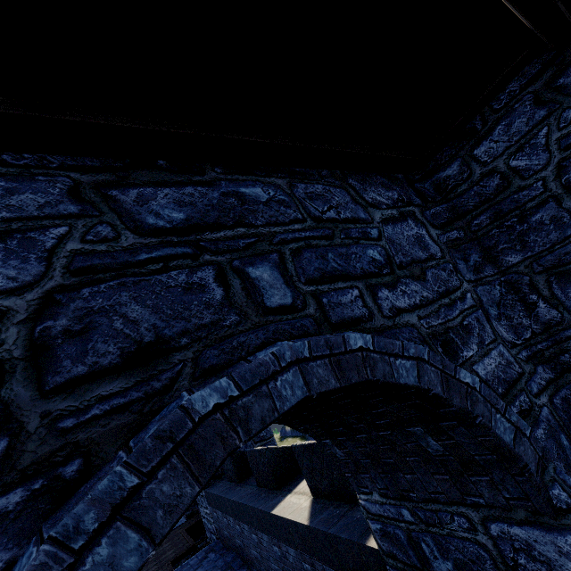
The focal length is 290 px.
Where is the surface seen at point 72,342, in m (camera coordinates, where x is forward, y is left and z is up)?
(1.19, 0.89, -0.24)

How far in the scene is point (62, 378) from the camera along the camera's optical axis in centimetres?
112

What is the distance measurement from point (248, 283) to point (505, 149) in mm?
3102

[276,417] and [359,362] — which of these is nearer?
[276,417]

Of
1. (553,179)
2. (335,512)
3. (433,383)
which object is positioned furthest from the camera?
(335,512)

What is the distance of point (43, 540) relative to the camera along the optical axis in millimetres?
849

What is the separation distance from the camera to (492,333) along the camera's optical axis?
8.61ft

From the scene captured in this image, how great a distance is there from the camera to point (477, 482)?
85.0 inches

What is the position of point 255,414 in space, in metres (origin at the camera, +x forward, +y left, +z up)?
(1.28, 0.13, -0.58)

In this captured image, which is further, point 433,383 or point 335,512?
point 335,512

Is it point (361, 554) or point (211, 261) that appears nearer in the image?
point (211, 261)

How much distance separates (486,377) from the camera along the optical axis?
7.47 ft

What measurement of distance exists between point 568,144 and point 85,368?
4.00 meters

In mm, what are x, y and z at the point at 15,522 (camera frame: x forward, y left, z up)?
(899, 850, -746)

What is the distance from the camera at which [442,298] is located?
254 centimetres

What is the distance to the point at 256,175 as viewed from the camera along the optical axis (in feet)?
7.38

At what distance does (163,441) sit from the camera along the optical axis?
108 centimetres

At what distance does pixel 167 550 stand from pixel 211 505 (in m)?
5.77

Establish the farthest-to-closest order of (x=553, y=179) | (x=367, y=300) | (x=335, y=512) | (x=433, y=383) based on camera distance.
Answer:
(x=335, y=512)
(x=553, y=179)
(x=367, y=300)
(x=433, y=383)

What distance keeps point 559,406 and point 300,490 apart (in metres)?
5.41

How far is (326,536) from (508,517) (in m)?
3.10

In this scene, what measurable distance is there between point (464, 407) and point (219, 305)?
1708 mm

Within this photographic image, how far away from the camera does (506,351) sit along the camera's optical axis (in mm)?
2584
